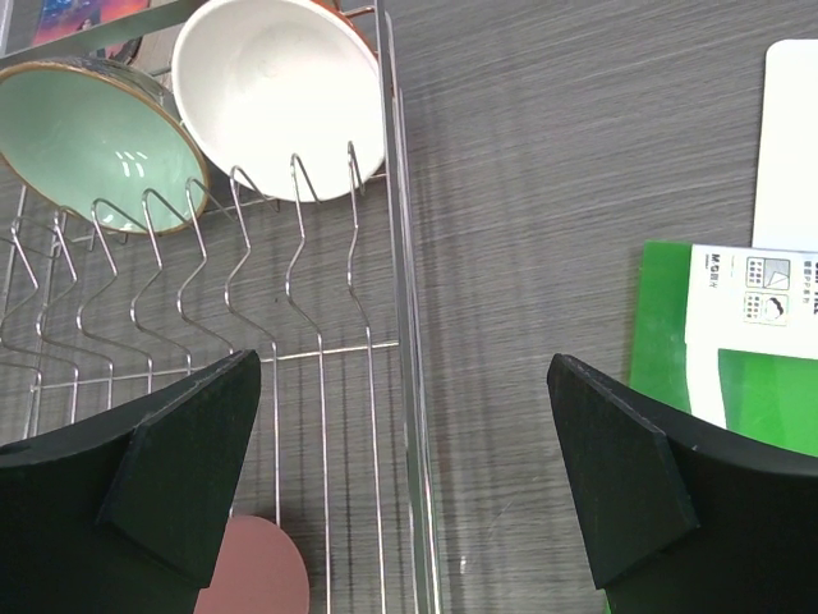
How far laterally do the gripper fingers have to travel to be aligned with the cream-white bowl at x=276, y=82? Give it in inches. About 2.8in to the left, I think.
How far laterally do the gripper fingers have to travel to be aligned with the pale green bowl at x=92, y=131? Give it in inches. About 7.5in to the left, I think.
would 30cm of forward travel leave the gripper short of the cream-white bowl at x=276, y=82 No
